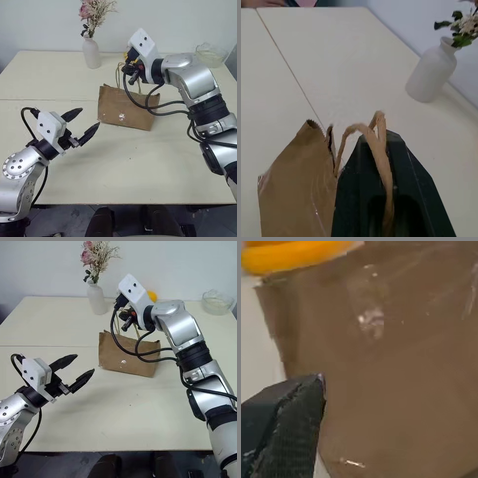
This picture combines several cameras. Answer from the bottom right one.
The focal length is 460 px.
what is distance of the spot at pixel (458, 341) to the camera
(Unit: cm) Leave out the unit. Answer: 24.7
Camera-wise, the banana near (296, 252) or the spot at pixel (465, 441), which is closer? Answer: spot at pixel (465, 441)
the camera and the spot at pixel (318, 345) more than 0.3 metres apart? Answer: no
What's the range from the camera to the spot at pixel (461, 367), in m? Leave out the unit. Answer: 0.246
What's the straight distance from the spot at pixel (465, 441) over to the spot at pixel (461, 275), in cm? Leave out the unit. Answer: 9.1
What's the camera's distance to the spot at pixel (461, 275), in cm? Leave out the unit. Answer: 25.0
